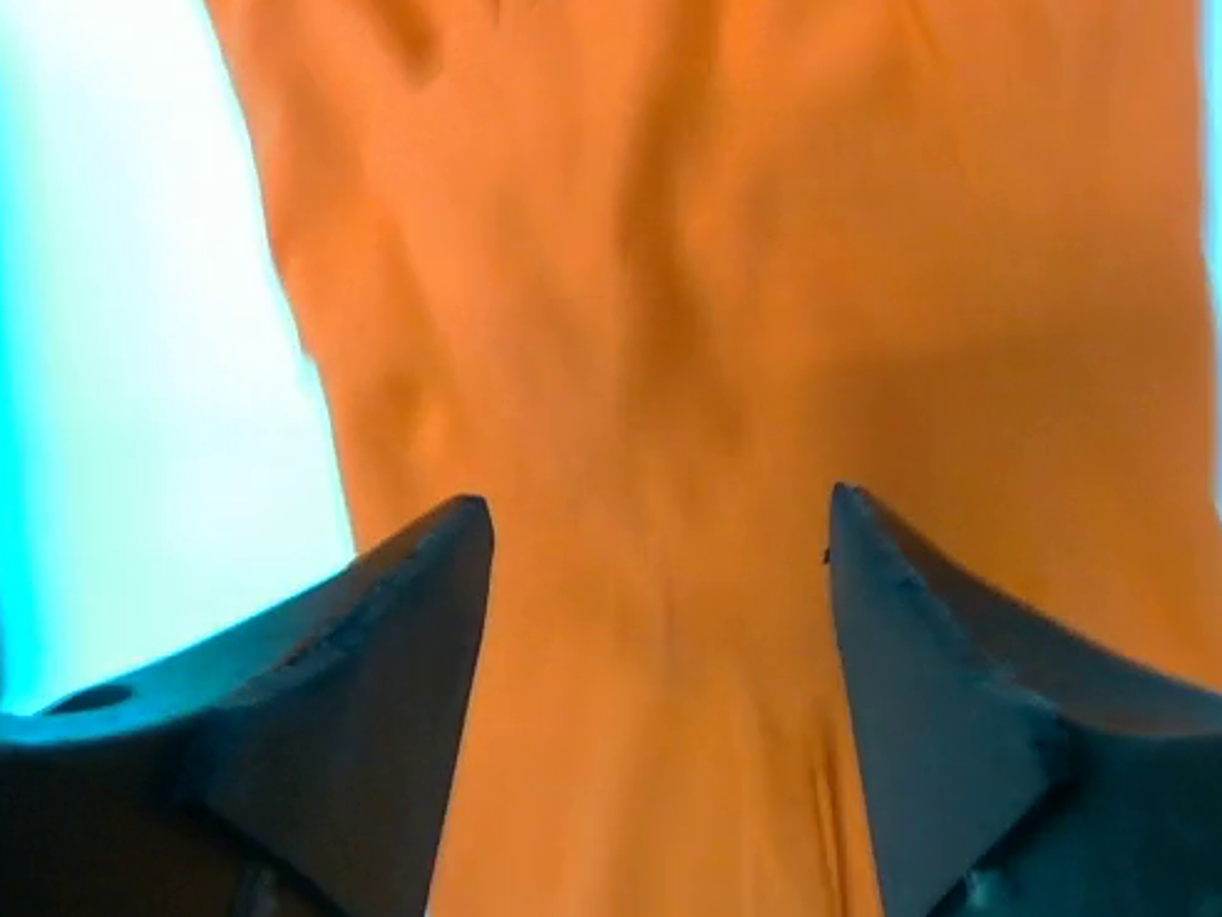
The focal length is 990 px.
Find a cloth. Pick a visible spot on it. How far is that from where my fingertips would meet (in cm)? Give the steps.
Where the fingertips would meet: pixel (658, 512), depth ≈ 14.9 cm
Cloth: pixel (728, 135), depth ≈ 21.0 cm
Ahead = object depth - fingertip depth = 21.0 - 14.9 = 6.1 cm
Right of the fingertips ≈ 1.3 cm
Down from the fingertips ≈ -7.2 cm
Distance = √(ahead² + right² + down²) = √(6.1² + 1.3² + (-7.2)²) = 9.5 cm
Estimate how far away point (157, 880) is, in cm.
5.9
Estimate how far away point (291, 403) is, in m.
0.279
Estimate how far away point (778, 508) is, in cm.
22.1
